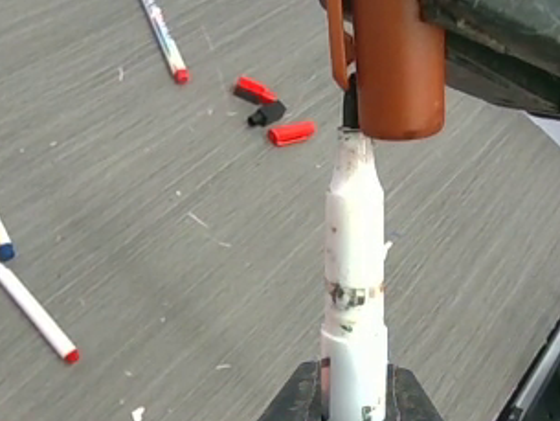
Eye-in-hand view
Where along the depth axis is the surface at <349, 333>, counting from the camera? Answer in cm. 10.1 centimeters.
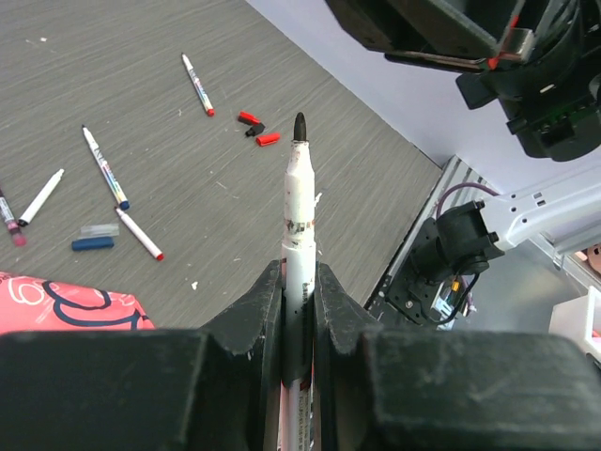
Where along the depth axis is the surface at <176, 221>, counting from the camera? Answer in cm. 47.2 centimeters.
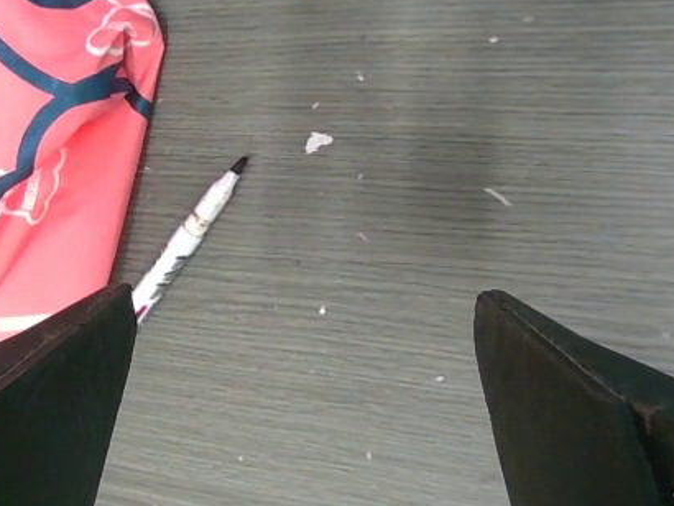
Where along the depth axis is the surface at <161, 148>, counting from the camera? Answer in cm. 24.4 centimeters.
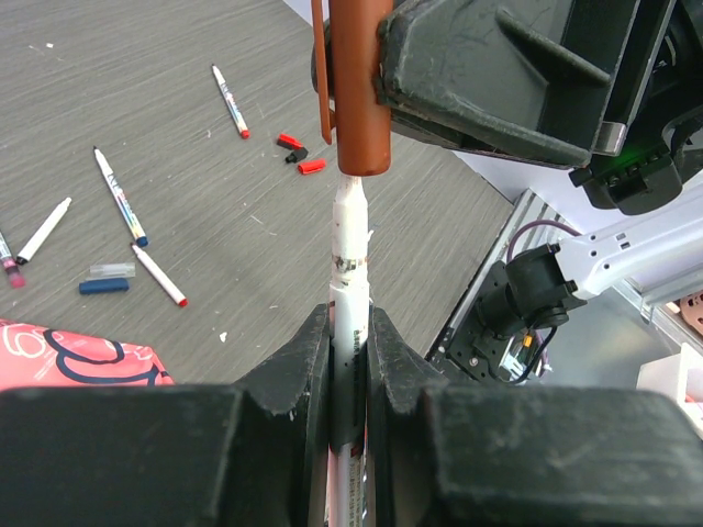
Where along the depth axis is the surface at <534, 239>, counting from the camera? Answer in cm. 72.5 centimeters.
